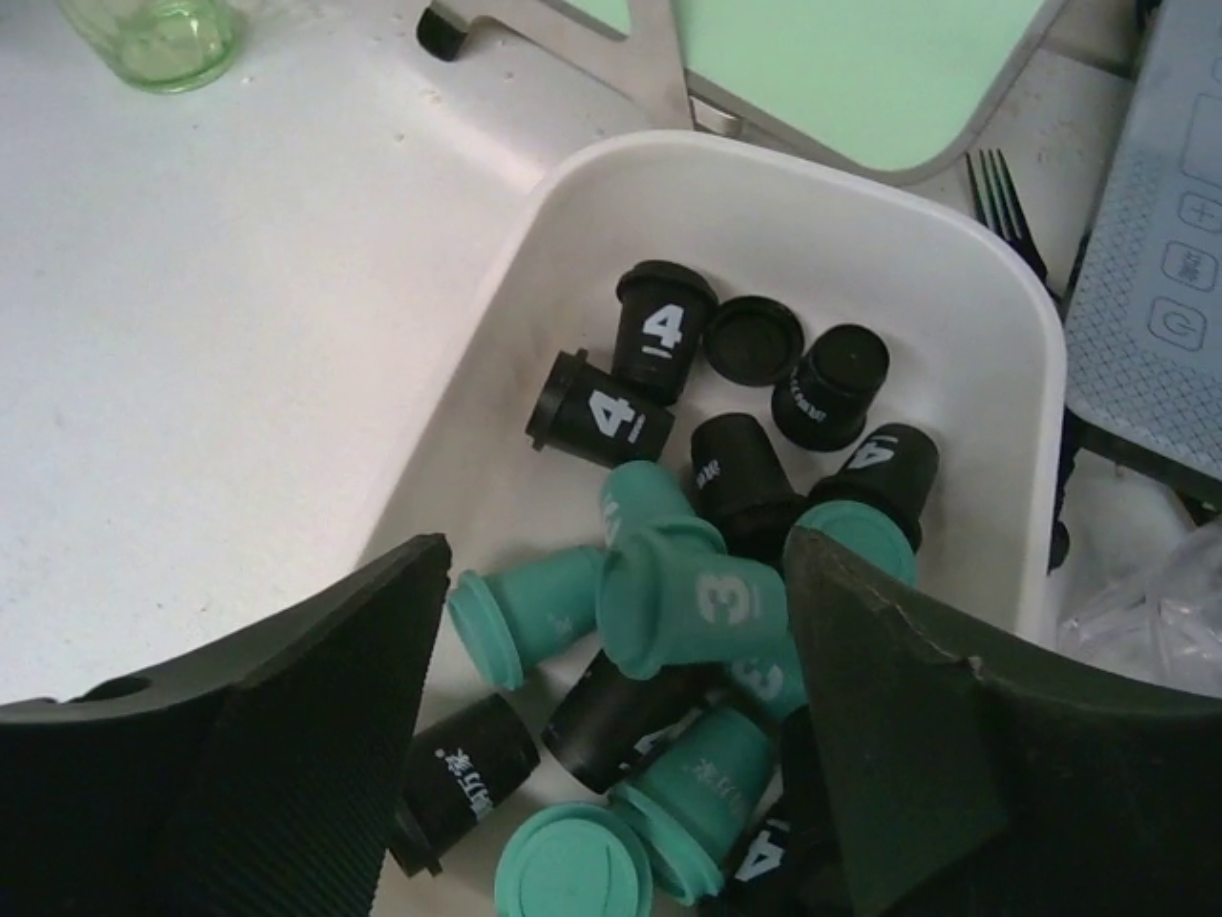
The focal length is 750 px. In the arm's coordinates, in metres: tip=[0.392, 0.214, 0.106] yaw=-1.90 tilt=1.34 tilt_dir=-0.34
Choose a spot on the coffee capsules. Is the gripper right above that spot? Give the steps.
Coffee capsules: at (692, 597)
Where the gripper would land: (588, 636)
Error right in the image ≈ 0.025 m
Error up in the image ≈ 0.000 m
Image right, in the arm's axes = (cos(yaw), sin(yaw)) = (cos(-1.90), sin(-1.90)) = (-0.323, -0.946)
Image up, in the arm's axes = (-sin(yaw), cos(yaw)) = (0.946, -0.323)
Move = error right × image right + error up × image up = 0.025 × (-0.323, -0.946) + 0.000 × (0.946, -0.323) = (-0.008, -0.024) m
Target = tip + move = (0.392, 0.214) + (-0.008, -0.024) = (0.384, 0.190) m
Length of the move = √((-0.008)² + (-0.024)²) = 0.025 m
Lined up (within 0.02 m)? 0.025 ≥ 0.02, so no
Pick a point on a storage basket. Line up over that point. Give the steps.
Storage basket: at (573, 191)
Where the gripper would land: (588, 636)
Error right in the image ≈ -0.007 m
Error up in the image ≈ 0.128 m
Image right, in the arm's axes = (cos(yaw), sin(yaw)) = (cos(-1.90), sin(-1.90)) = (-0.323, -0.946)
Image up, in the arm's axes = (-sin(yaw), cos(yaw)) = (0.946, -0.323)
Move = error right × image right + error up × image up = -0.007 × (-0.323, -0.946) + 0.128 × (0.946, -0.323) = (0.123, -0.035) m
Target = tip + move = (0.392, 0.214) + (0.123, -0.035) = (0.515, 0.179) m
Length of the move = √(0.123² + (-0.035)²) = 0.128 m
Lined up already (within 0.02 m)? 0.128 ≥ 0.02, so no
